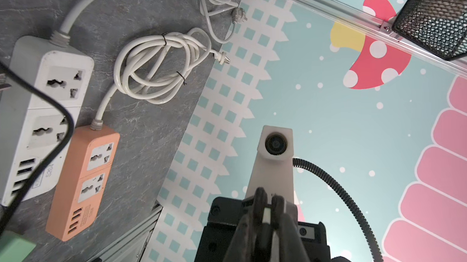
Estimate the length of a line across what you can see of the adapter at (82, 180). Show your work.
Actual size ~ 16.0 cm
Edge pixels: (64, 241), (98, 130)
Apparent size = sqrt((98 - 64)**2 + (241 - 130)**2) = 116 px
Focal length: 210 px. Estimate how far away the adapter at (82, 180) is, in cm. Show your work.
Depth = focal length * actual size / apparent size = 210 * 16.0 / 116 = 29.0 cm
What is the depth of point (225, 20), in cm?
54.5
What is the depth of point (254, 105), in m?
0.636
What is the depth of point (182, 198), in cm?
65.2
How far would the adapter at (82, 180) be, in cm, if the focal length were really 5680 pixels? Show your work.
Depth = focal length * actual size / apparent size = 5680 * 16.0 / 116 = 783.4 cm
